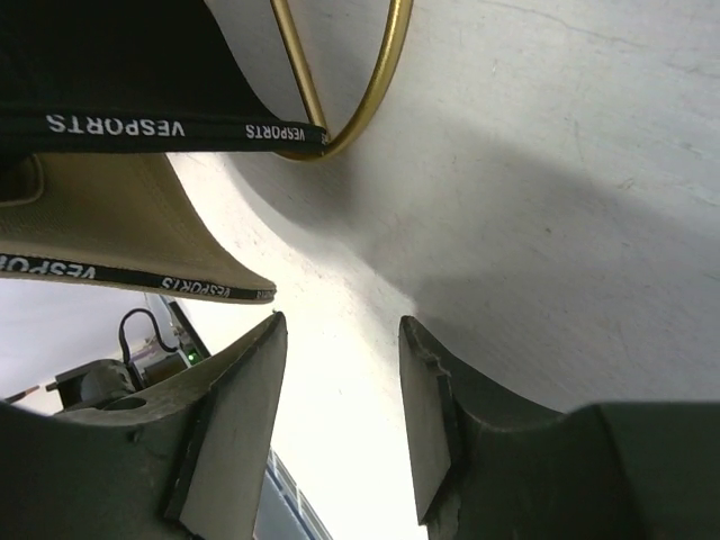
**Question:** How far does the camera sit from point column 506, row 444? No need to be exact.
**Answer:** Around 44 millimetres.

**Question:** I want to know how far point column 654, row 116 is from the camera. No need to be exact.
**Answer:** Around 74 millimetres.

**Question:** Determine whether point column 417, row 144 is located at a distance greater than 200 millimetres from the camera. Answer yes or no.
**Answer:** No.

**Question:** Can you tell me which is farther away, point column 624, row 73 or point column 99, row 309?
**Answer:** Point column 99, row 309.

**Question:** Estimate the distance that separates point column 654, row 116 and point column 187, row 362. No need to be exact.
**Answer:** Around 531 millimetres.

**Question:** Let me check the distance from point column 99, row 309 to point column 693, row 329. No need to be exact.
**Answer:** Around 863 millimetres.

**Question:** Depth reading at point column 693, row 329? No need to be exact.
**Answer:** Around 81 millimetres.

